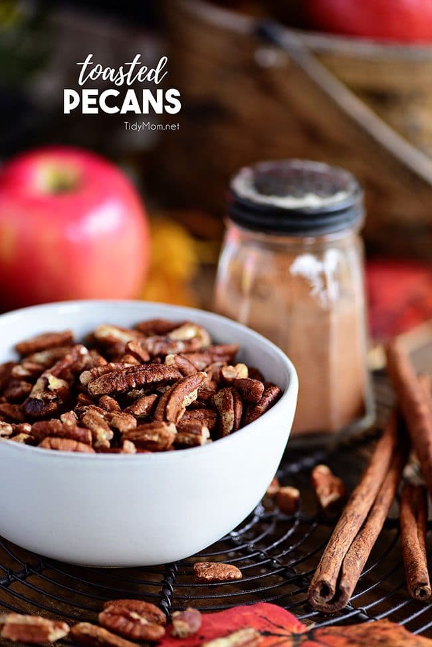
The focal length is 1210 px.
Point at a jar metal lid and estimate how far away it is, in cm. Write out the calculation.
Position in the image: (296, 198)
Endpoints: (229, 195), (362, 200)
Size in the image = sqrt((362 - 229)**2 + (200 - 195)**2) = 133 px
Physical size ~ 4.6 cm
Depth = focal length * physical size / size in the image = 1210 * 4.6 / 133 = 41.8 cm
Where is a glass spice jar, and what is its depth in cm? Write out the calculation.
Position in the image: (302, 283)
Endpoints: (272, 161), (338, 430)
Size in the image = sqrt((338 - 272)**2 + (430 - 161)**2) = 277 px
Physical size ~ 9.7 cm
Depth = focal length * physical size / size in the image = 1210 * 9.7 / 277 = 42.4 cm
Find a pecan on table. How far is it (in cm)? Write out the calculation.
Position in the image: (133, 619)
Endpoints: (100, 612), (163, 626)
Size in the image = sqrt((163 - 100)**2 + (626 - 612)**2) = 65 px
Physical size ~ 1.7 cm
Depth = focal length * physical size / size in the image = 1210 * 1.7 / 65 = 31.6 cm
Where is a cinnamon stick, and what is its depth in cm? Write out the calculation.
Position in the image: (353, 519)
Endpoints: (313, 607), (395, 413)
Size in the image = sqrt((395 - 313)**2 + (607 - 413)**2) = 211 px
Physical size ~ 6.3 cm
Depth = focal length * physical size / size in the image = 1210 * 6.3 / 211 = 36.1 cm
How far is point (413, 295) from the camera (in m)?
0.543
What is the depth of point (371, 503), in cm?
37.2
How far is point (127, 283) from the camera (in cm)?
53.1
